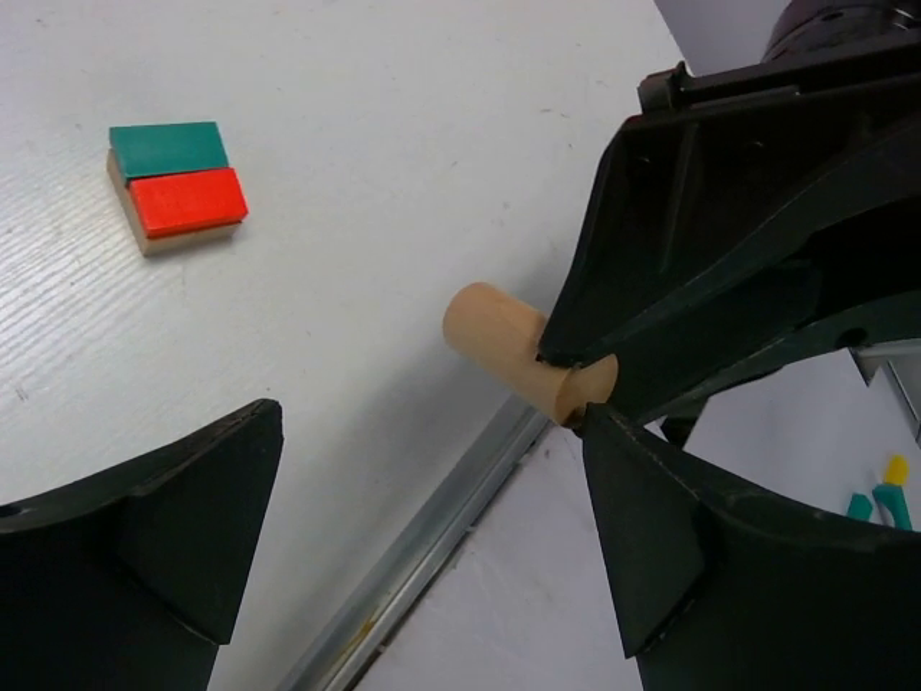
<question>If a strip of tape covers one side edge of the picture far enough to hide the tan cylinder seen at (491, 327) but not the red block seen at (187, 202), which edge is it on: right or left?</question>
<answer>right</answer>
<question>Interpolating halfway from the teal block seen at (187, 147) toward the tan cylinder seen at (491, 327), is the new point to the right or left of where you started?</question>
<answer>right</answer>
